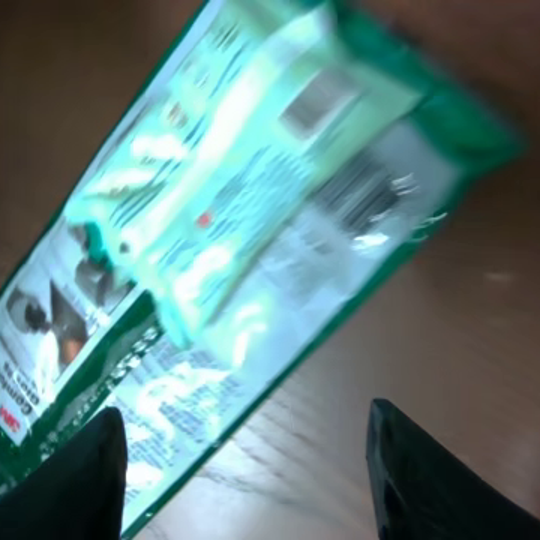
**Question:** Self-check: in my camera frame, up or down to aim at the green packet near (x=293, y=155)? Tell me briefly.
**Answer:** The answer is up.

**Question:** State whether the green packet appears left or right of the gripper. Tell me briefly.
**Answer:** Looks like right.

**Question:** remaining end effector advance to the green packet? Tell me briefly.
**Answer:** I'd say 10 centimeters.

